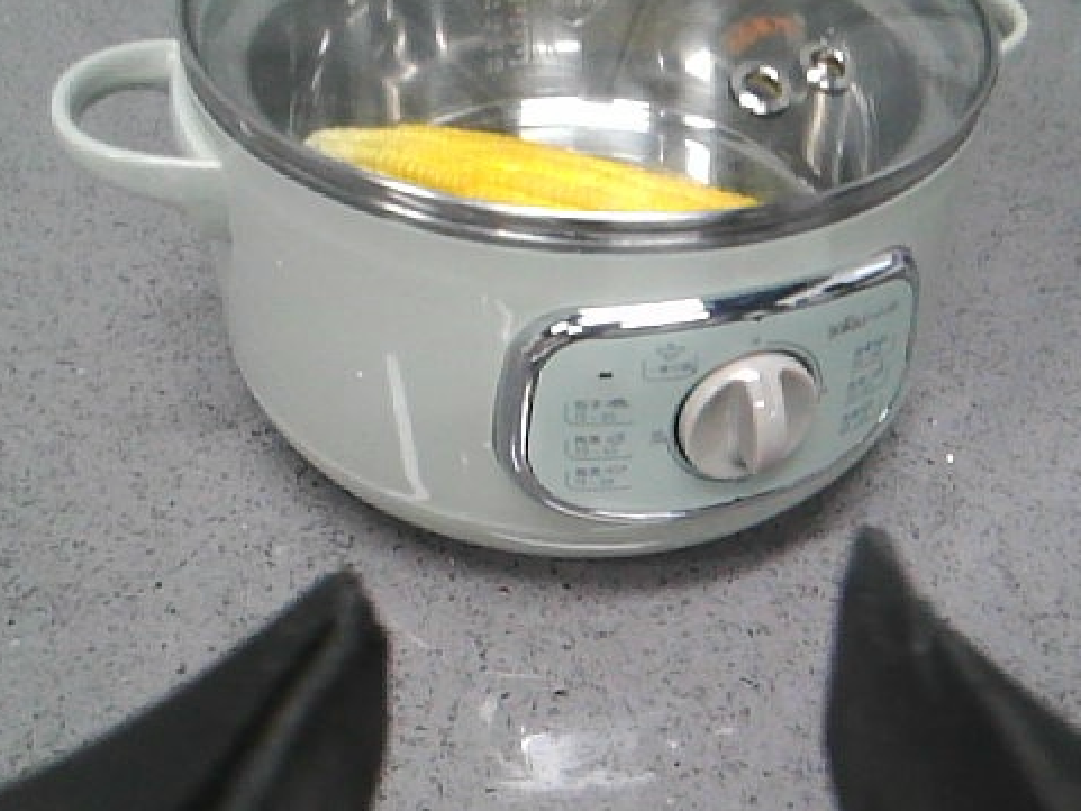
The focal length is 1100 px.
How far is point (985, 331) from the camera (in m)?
0.45
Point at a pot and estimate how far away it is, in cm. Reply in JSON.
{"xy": [529, 378], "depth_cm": 27.1}
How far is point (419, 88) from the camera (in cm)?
40.8
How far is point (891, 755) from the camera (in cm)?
10.1
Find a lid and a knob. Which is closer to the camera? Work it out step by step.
Lid: at (684, 75), depth ~ 42.9 cm
Knob: at (745, 423), depth ~ 27.7 cm
Depths: 27.7 < 42.9
Closer: knob
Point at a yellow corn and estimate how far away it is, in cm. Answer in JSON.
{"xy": [493, 167], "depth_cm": 34.5}
